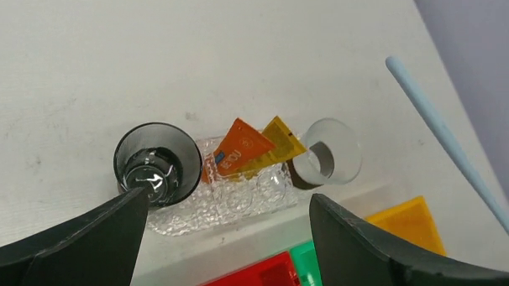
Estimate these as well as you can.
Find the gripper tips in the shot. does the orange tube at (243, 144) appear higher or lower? Higher.
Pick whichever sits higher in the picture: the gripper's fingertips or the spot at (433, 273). The gripper's fingertips.
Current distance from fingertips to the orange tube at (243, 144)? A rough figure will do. 18 centimeters.
